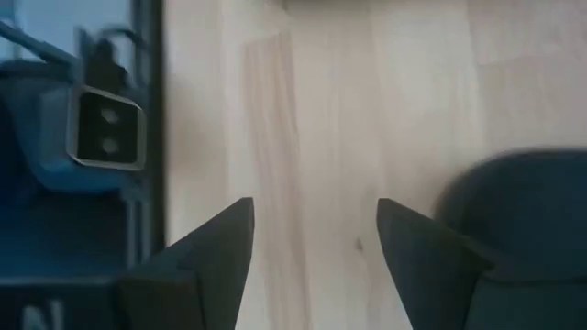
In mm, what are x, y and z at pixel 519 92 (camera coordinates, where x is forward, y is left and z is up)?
(146, -111, 36)

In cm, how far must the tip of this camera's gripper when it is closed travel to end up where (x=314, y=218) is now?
6.9

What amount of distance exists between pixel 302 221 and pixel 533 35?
0.499ft

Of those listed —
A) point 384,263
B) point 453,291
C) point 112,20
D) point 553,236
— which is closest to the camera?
point 453,291

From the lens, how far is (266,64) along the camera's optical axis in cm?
19.2

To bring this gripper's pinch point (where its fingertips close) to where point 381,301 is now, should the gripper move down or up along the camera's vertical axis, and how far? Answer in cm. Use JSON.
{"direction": "down", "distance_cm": 5.6}

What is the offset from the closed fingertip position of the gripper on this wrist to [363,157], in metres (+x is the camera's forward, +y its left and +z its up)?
(0.060, -0.029, 0.023)

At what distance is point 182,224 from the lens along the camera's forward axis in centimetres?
20.7

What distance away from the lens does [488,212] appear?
0.14m

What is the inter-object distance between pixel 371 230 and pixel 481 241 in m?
0.05

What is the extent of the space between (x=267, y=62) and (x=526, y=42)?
13.9 cm

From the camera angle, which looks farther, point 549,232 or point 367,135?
point 367,135

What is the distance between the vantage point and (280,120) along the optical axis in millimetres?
187

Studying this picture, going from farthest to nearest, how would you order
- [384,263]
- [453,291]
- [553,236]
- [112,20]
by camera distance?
[112,20]
[384,263]
[553,236]
[453,291]

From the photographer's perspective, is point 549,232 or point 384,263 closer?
point 549,232

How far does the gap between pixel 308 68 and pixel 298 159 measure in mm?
56

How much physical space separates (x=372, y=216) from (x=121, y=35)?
0.748 feet

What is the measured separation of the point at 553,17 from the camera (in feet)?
0.47

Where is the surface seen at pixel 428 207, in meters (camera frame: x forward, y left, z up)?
(0.157, -0.071, -0.022)

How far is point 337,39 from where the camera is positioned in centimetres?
17.8

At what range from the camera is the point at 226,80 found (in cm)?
20.2

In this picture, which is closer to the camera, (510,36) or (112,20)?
(510,36)

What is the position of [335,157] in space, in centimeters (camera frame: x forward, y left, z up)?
(17.4, -2.4, 0.5)

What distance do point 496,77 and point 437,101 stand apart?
29 millimetres

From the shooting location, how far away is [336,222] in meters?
0.17

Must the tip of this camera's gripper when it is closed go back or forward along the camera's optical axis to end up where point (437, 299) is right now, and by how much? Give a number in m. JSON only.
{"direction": "back", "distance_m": 0.037}

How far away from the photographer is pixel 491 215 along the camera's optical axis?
0.445 ft
